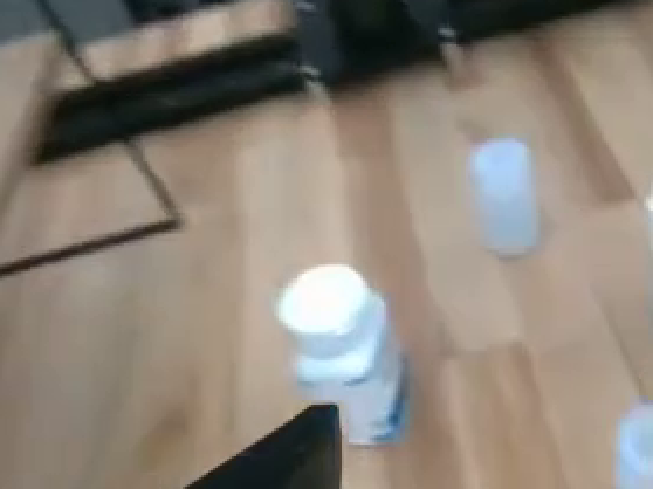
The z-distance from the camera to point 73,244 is 0.56 meters.
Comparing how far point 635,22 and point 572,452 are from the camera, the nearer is point 572,452.
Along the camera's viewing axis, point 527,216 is 0.41 meters out.
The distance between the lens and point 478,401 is 0.36 meters.
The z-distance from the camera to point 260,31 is 0.71 meters.
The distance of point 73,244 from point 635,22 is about 0.44 meters.
